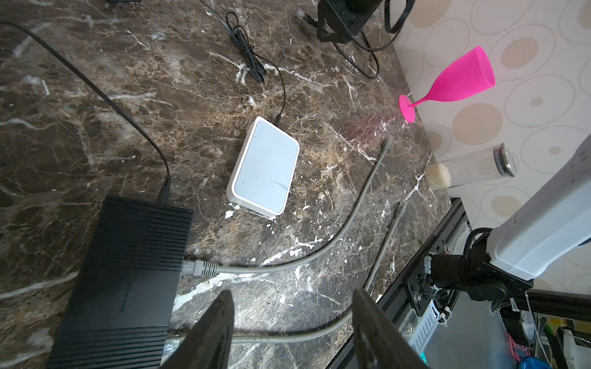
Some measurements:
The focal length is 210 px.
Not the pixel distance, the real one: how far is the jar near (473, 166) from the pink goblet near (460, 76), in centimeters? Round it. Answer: 18 centimeters
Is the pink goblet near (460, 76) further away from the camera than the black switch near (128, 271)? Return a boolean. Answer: True
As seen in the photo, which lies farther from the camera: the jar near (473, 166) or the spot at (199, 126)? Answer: The jar near (473, 166)
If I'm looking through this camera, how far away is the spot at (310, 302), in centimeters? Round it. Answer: 27 centimeters
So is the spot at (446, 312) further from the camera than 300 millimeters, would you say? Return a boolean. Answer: True
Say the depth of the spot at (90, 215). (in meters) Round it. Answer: 0.17 meters
